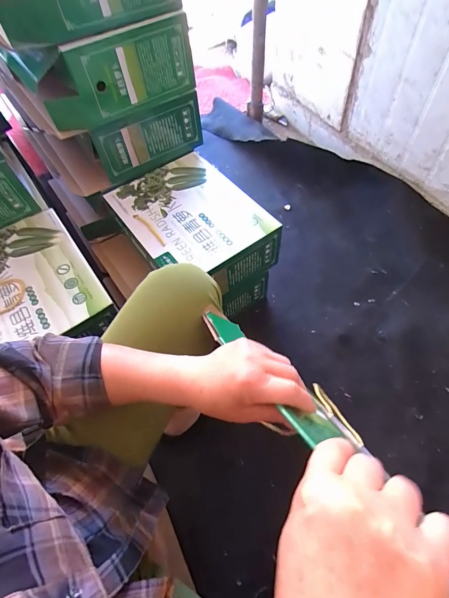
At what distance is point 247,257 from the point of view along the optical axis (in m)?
0.697

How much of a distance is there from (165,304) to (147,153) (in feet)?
1.663

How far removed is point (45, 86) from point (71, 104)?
3.10 inches

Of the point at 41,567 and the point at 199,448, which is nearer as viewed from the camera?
the point at 41,567

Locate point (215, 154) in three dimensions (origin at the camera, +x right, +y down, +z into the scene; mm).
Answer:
(-35, -601, 1317)

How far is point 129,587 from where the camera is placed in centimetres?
30.6

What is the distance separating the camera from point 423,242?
92.7cm

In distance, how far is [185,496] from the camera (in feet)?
2.319

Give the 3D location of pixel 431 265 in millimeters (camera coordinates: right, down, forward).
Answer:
(584, -95, 896)

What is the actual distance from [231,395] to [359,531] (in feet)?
0.482

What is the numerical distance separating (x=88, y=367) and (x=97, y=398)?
0.115 feet

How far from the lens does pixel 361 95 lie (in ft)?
3.255

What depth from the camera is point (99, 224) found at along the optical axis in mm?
844

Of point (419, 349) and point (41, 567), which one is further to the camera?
point (419, 349)

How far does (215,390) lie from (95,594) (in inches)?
6.89

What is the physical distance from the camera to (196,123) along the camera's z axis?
2.598 ft

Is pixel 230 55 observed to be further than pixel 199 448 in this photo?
Yes

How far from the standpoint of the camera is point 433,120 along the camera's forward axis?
843mm

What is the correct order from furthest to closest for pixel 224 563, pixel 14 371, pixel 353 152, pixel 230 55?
pixel 230 55 > pixel 353 152 > pixel 224 563 > pixel 14 371

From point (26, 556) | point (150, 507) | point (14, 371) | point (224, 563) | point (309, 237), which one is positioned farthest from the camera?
point (309, 237)

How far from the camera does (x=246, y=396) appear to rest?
28.5 centimetres

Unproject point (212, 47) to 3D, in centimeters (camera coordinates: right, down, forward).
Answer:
(-7.5, -160.7, 202.7)

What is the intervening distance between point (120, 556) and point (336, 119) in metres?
1.318
